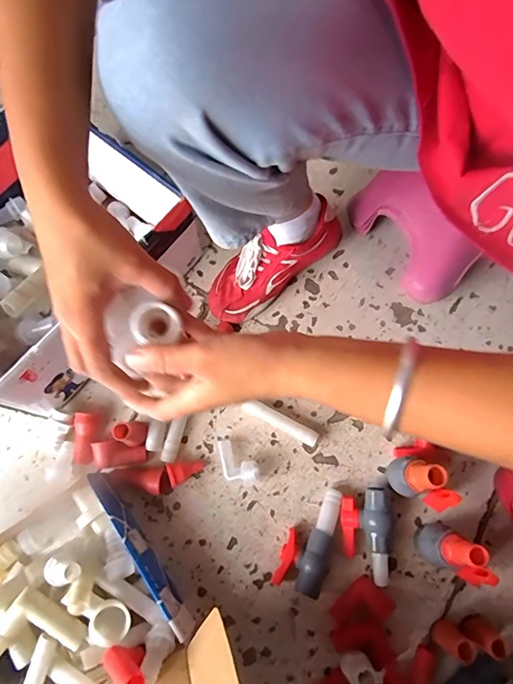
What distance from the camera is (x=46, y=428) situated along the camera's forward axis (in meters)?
0.665

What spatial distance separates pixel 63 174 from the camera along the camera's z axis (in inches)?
11.24

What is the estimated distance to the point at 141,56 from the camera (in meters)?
0.255

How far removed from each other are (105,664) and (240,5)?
2.071ft

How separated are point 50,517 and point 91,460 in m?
0.091

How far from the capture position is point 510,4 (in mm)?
204

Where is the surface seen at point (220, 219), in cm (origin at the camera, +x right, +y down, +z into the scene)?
(-3.9, -13.2, 48.2)

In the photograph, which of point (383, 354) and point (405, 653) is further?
point (405, 653)

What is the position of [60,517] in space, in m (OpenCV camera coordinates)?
(-0.273, 0.244, 0.625)

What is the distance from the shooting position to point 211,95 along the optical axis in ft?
0.876

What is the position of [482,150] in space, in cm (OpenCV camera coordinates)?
(20.4, -17.3, 40.4)

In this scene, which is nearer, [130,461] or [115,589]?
[115,589]

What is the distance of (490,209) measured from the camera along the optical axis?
0.423 metres

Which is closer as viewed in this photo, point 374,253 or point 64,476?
point 64,476

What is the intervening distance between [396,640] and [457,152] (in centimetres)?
59.7

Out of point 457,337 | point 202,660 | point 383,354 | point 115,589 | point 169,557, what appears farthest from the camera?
point 457,337

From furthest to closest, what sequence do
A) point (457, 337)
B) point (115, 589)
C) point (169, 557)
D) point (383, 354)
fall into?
point (457, 337) → point (169, 557) → point (115, 589) → point (383, 354)

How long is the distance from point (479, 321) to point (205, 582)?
1.865 feet

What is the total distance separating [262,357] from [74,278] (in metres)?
0.133

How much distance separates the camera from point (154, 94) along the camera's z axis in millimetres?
265

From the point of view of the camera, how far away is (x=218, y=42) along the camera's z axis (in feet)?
0.836

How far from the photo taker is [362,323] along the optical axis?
717 millimetres

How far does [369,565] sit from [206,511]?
0.234 m
